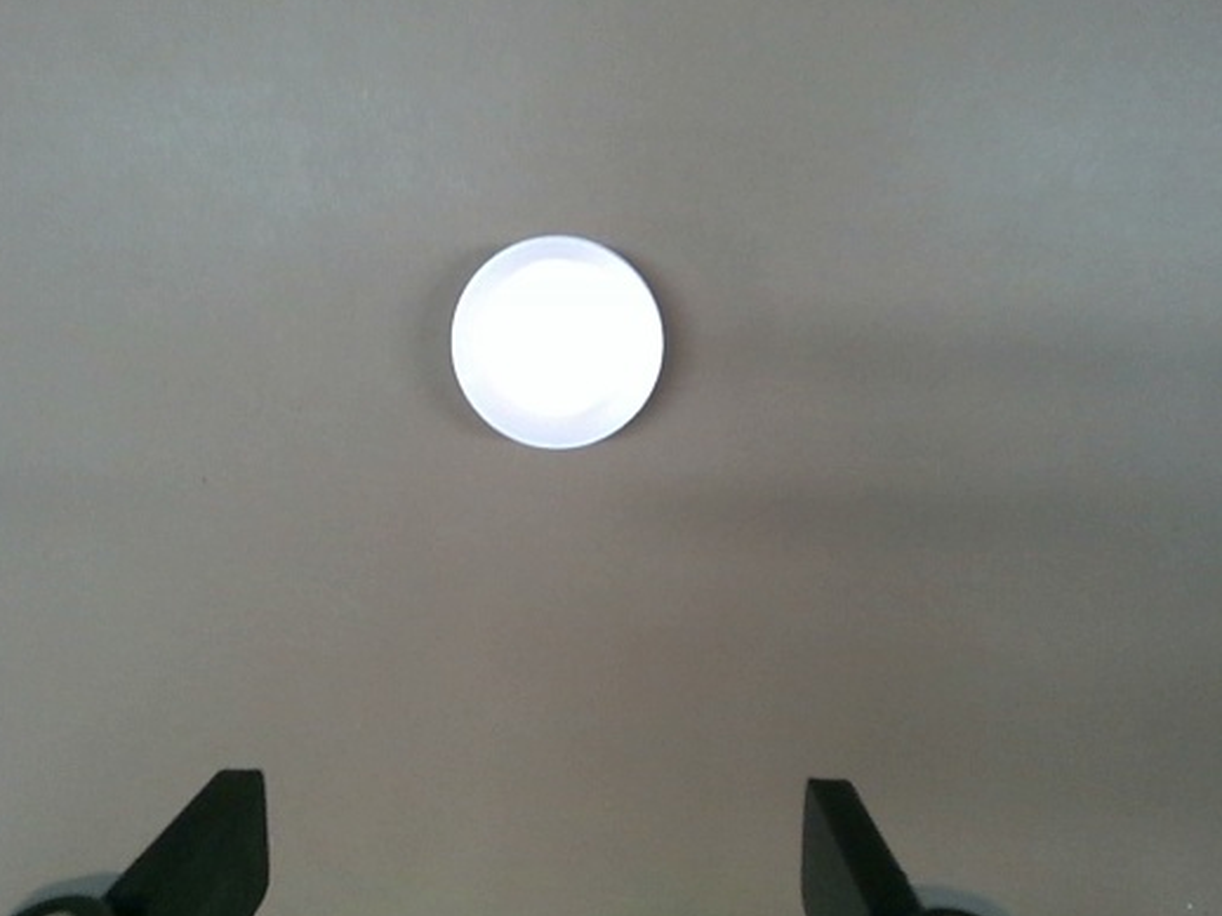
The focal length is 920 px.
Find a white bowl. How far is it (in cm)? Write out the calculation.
Location: (559, 342)
Opposite edges: (450, 342), (665, 342)
Apparent span = 665 - 450 = 215 px
True span ≈ 12.5 cm
Distance = focal length · true span / apparent span = 920 · 12.5 / 215 = 53.5 cm
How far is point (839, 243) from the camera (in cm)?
54.4
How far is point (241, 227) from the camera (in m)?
0.541
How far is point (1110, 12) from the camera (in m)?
0.510
